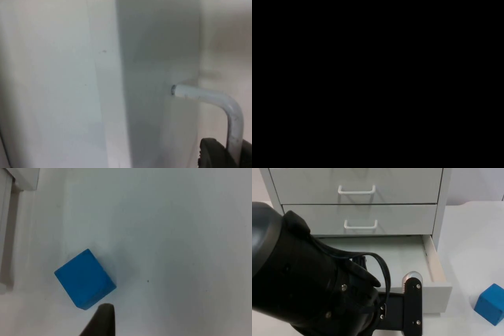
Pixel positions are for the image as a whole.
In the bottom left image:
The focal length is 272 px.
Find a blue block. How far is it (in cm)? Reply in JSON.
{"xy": [85, 284], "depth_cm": 30.6}
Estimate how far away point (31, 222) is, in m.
0.389
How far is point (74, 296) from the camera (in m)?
0.304
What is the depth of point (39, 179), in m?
0.408
